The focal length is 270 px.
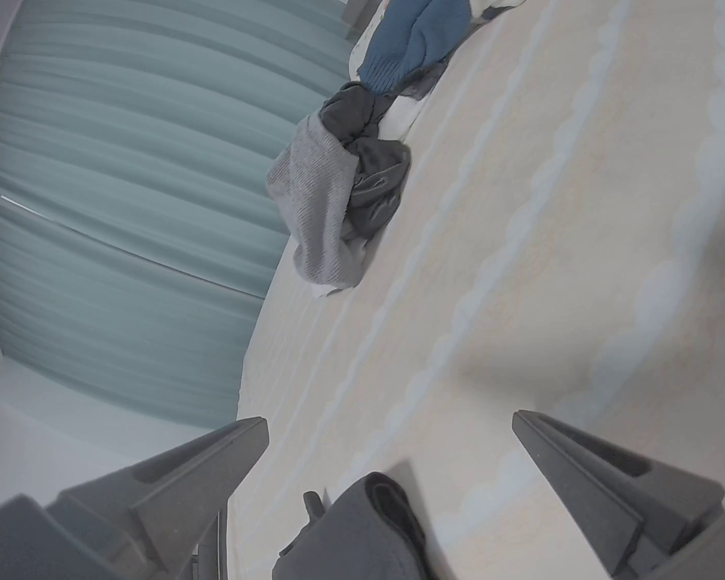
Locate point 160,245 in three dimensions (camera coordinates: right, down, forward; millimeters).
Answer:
(-1183, -256, 1343)

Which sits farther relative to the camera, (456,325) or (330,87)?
(330,87)

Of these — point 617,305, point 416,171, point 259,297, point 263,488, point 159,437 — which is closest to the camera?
point 617,305

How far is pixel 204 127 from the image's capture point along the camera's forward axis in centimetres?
111.8

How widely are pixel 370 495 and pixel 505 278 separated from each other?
0.449 ft

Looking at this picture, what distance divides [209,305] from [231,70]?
1.34m

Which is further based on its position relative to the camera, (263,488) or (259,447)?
(263,488)

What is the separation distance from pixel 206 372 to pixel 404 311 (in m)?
2.15

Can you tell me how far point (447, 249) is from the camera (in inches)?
6.77

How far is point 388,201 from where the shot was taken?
0.26 m

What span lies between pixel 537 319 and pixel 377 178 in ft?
0.68

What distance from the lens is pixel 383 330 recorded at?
215mm

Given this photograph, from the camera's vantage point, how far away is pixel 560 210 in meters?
0.10

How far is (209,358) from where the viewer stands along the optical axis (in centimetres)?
178.9

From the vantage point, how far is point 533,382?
0.10m

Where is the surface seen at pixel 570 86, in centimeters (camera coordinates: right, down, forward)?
(12.1, -12.2, 10.5)

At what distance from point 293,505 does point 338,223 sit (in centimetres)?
34.1

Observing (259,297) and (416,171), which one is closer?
(416,171)

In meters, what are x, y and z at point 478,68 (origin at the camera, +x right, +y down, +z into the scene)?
(0.111, -0.221, 0.201)

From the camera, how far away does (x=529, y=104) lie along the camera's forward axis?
13.3 cm

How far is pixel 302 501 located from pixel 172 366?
80.78 inches

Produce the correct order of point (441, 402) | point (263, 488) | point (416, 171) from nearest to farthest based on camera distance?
1. point (441, 402)
2. point (416, 171)
3. point (263, 488)

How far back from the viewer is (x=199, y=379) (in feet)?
6.11
